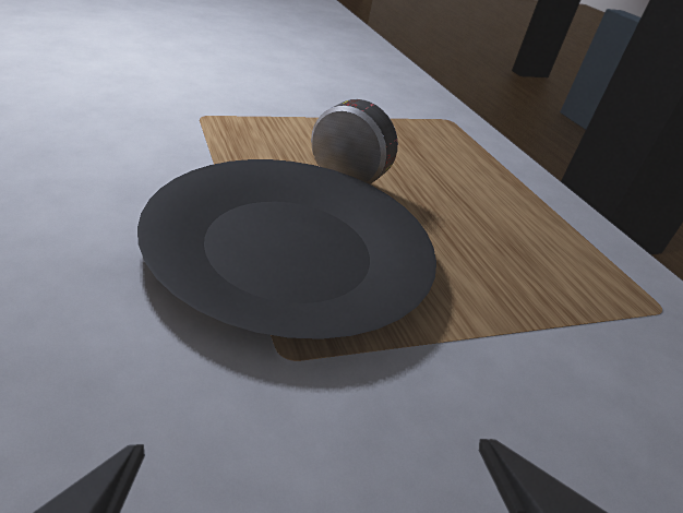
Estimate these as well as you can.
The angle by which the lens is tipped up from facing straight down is 54 deg.
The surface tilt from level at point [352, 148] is 90 deg.
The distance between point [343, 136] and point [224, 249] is 176 mm.
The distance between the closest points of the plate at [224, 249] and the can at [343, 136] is 5 mm.
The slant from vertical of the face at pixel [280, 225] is 90 deg.
